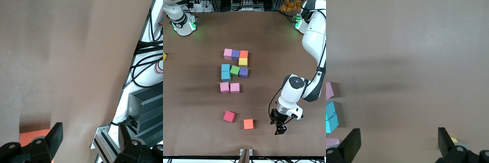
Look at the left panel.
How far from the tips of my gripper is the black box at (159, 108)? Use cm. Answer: Approximately 31.3 cm.
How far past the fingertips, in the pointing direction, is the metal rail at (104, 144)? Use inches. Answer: About 6.7 in along the axis.
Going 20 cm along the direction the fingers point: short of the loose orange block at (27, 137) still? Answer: Nope
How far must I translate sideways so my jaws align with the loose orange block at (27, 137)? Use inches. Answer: From here, 5.3 in left.
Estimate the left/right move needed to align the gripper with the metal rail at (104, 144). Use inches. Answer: Around 1.0 in right.
